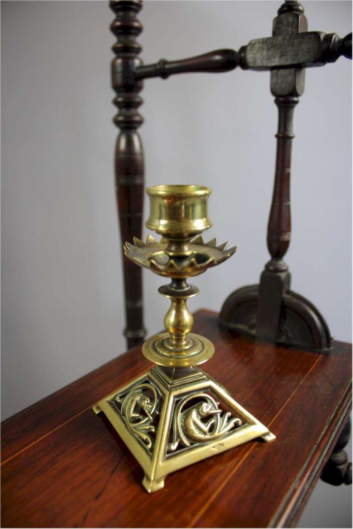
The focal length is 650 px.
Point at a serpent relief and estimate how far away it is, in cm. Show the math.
Location: (198, 423)
Edges: (173, 429), (238, 417)
Apparent size = √((238 - 173)² + (429 - 417)²) = 66 px
Real size ≈ 3.6 cm
Depth = focal length · real size / apparent size = 650 · 3.6 / 66 = 35.5 cm
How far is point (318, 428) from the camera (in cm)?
37.7
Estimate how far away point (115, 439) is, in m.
0.368
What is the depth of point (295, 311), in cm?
47.0
